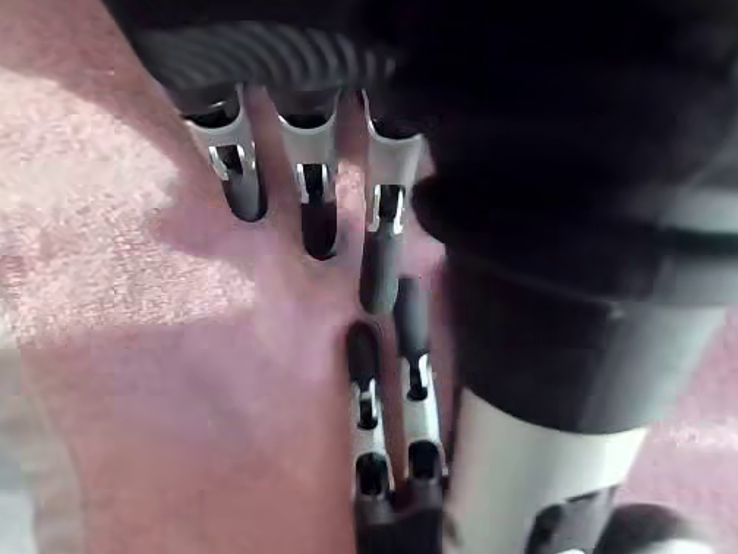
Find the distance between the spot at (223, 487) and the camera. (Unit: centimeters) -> ~14.8 cm.
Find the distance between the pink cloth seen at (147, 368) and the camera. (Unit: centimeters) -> ~15.4 cm.
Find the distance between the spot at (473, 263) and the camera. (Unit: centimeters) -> ~6.0 cm.
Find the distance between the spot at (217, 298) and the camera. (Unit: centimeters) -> ~15.0 cm.
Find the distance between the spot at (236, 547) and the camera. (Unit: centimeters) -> ~14.6 cm.
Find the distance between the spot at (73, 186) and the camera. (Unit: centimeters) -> ~14.0 cm.
